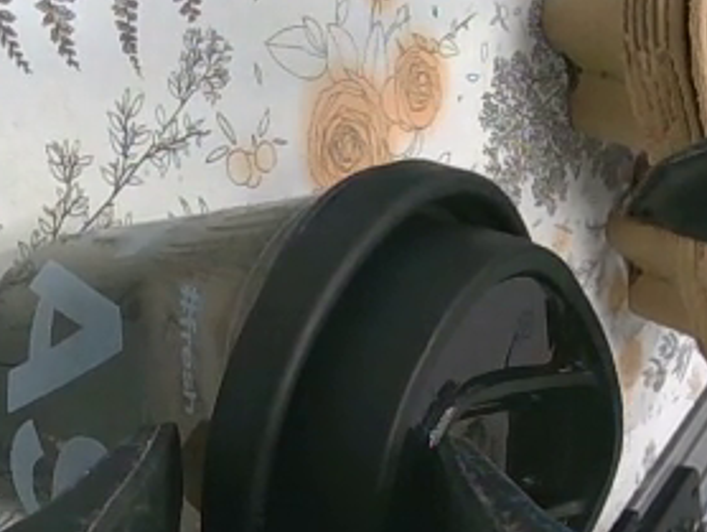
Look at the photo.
I'm trying to tell which is farther from the camera, the surface at (464, 220) or the surface at (438, 29).
surface at (438, 29)
Distance between the surface at (405, 352) and the surface at (179, 202) please
I need it in centimetres.
13
What depth does the camera see the surface at (405, 352) at, in centimetres?
13
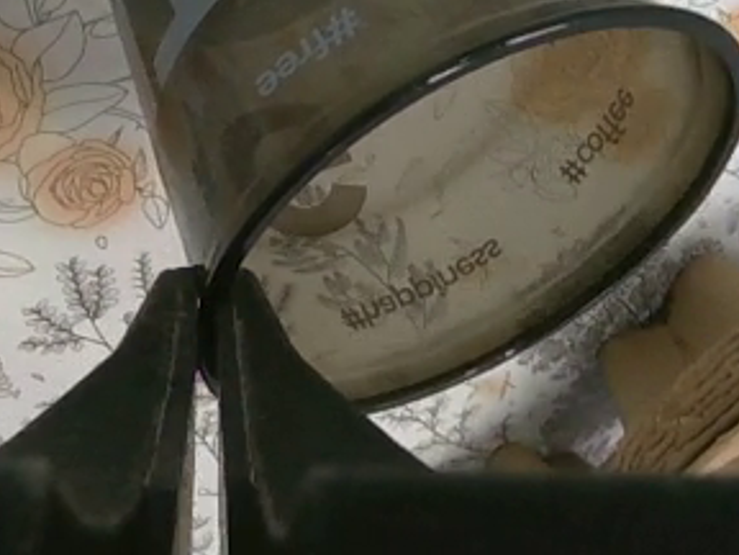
I'm trying to tell which is farther from the camera, the surface at (39, 533) or the surface at (478, 430).
surface at (478, 430)
Distance between the surface at (221, 337) and the surface at (39, 533) please
I need it in centimetres.
8
What depth does the camera see the surface at (488, 381) at, in centimetres?
39
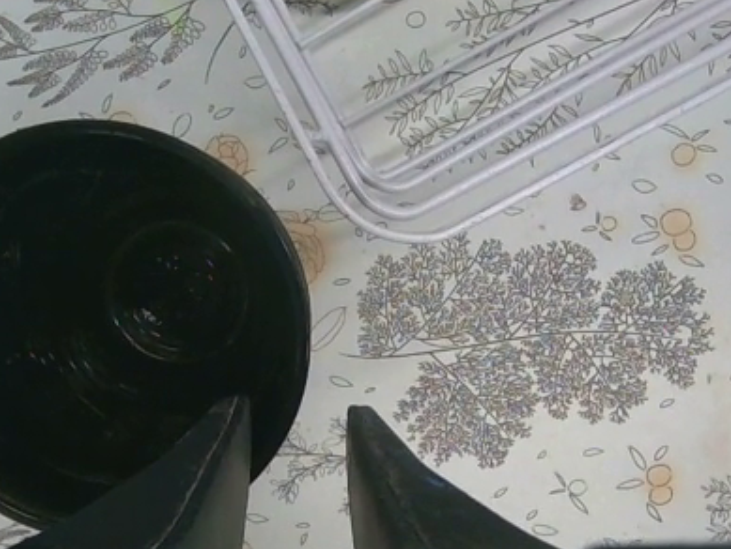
Distance between the surface at (478, 83) and the surface at (307, 145) please
I need it in centimetres.
6
What depth does the camera see the surface at (523, 258) at, in centimetres?
28
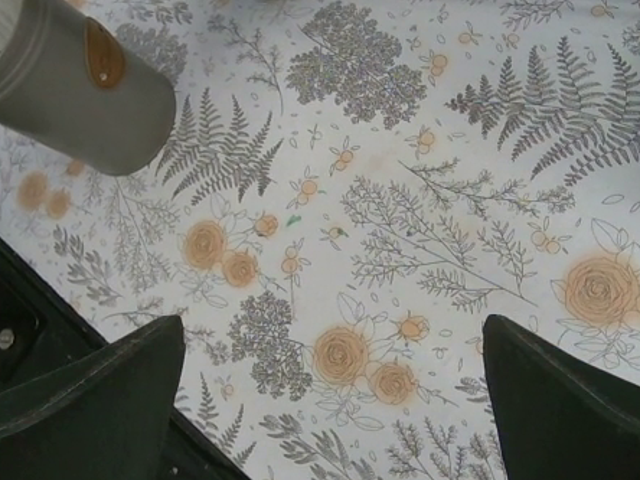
Distance between the surface at (121, 359) and the surface at (542, 26) please
I need it in centimetres.
38
What depth does the camera see the surface at (280, 408) at, in centimetres?
40
